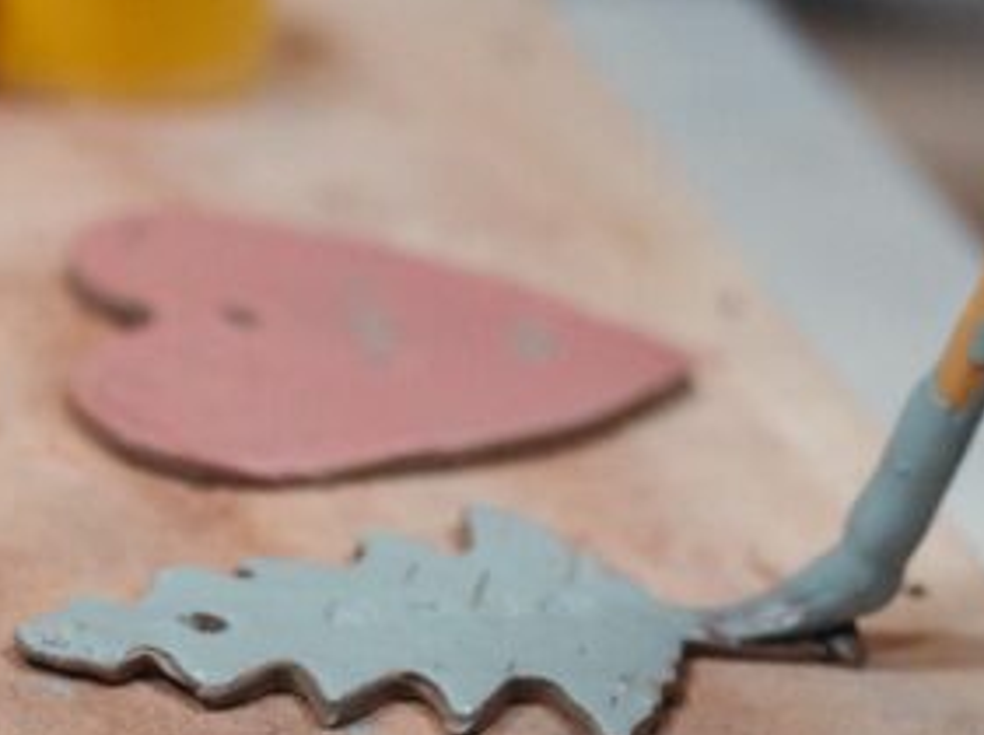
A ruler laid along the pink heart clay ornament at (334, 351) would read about 87 millimeters.
